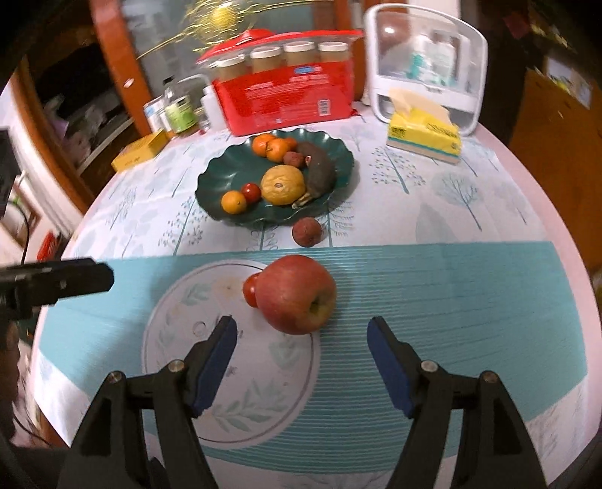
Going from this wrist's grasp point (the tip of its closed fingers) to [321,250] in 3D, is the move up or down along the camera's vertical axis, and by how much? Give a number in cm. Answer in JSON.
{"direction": "up", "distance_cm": 4.6}

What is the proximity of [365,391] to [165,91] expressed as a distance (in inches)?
29.41

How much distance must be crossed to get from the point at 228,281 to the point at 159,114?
2.012 ft

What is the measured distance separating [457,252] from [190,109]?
69.4cm

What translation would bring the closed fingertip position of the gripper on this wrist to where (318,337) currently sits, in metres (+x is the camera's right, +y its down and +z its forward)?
(0.014, 0.035, 0.069)

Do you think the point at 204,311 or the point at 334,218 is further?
the point at 334,218

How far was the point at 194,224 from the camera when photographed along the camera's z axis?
12.02 inches

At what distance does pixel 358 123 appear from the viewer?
0.43 metres

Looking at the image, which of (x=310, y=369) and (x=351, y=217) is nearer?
(x=310, y=369)

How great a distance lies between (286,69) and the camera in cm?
32.1

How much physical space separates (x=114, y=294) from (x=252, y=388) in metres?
0.25

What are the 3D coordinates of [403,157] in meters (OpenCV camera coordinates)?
(0.173, -0.173, 0.335)

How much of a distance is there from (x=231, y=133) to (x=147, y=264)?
351 millimetres

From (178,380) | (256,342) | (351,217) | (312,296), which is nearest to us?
(178,380)

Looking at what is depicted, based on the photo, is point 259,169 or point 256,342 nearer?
point 256,342

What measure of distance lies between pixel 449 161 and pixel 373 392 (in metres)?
0.38

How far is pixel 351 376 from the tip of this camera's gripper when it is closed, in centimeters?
8.9

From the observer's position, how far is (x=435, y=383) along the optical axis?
0.06m

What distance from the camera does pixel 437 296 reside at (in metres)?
0.20

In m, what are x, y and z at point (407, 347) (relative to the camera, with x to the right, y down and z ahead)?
(0.044, 0.037, 0.084)

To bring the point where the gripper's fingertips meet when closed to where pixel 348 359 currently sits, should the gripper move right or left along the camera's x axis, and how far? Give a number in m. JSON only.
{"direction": "right", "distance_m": 0.040}

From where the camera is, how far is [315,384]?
0.575 ft

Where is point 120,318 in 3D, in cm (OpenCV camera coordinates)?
(-24.5, 8.1, 23.2)

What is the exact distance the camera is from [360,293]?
21.7 centimetres

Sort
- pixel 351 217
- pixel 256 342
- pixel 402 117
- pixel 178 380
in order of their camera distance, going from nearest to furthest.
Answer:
pixel 178 380, pixel 256 342, pixel 351 217, pixel 402 117

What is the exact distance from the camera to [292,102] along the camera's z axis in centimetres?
39.1

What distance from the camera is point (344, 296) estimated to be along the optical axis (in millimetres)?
218
